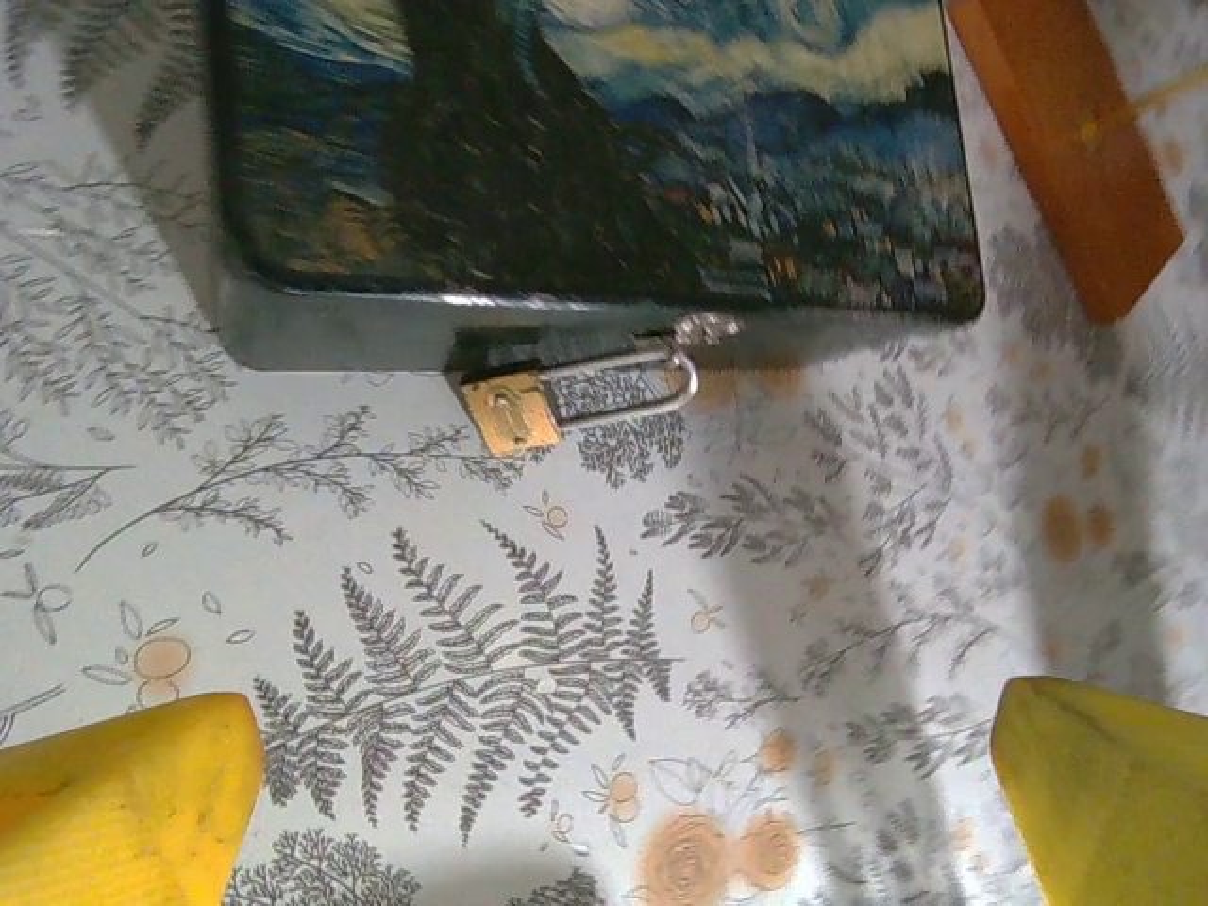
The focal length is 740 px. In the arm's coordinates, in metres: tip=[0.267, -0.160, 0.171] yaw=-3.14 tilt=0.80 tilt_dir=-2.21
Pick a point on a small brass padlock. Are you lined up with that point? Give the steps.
Small brass padlock: pixel (512, 408)
Going straight down, the gripper lands at: (357, 640)
Error right in the picture: about 0.038 m
Error up in the picture: about 0.072 m
Picture right, in the arm's axes = (cos(yaw), sin(yaw)) = (cos(-3.14), sin(-3.14)) = (-1.000, -0.002)
Picture up, in the arm's axes = (-sin(yaw), cos(yaw)) = (0.002, -1.000)
Move = error right * picture right + error up * picture up = 0.038 * (-1.000, -0.002) + 0.072 * (0.002, -1.000) = (-0.038, -0.072) m
Target = tip + move = (0.267, -0.160) + (-0.038, -0.072) = (0.229, -0.232) m
Length of the move = sqrt((-0.038)^2 + (-0.072)^2) = 0.081 m
Lined up (within 0.02 m)? 0.081 >= 0.02, so no
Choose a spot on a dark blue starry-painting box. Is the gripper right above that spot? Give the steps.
Dark blue starry-painting box: pixel (604, 133)
Going straight down, the gripper lands at: (357, 640)
Error right in the picture: about 0.035 m
Error up in the picture: about 0.131 m
Picture right, in the arm's axes = (cos(yaw), sin(yaw)) = (cos(-3.14), sin(-3.14)) = (-1.000, -0.002)
Picture up, in the arm's axes = (-sin(yaw), cos(yaw)) = (0.002, -1.000)
Move = error right * picture right + error up * picture up = 0.035 * (-1.000, -0.002) + 0.131 * (0.002, -1.000) = (-0.035, -0.131) m
Target = tip + move = (0.267, -0.160) + (-0.035, -0.131) = (0.232, -0.291) m
Length of the move = sqrt((-0.035)^2 + (-0.131)^2) = 0.136 m
Lined up (within 0.02 m)? 0.136 >= 0.02, so no
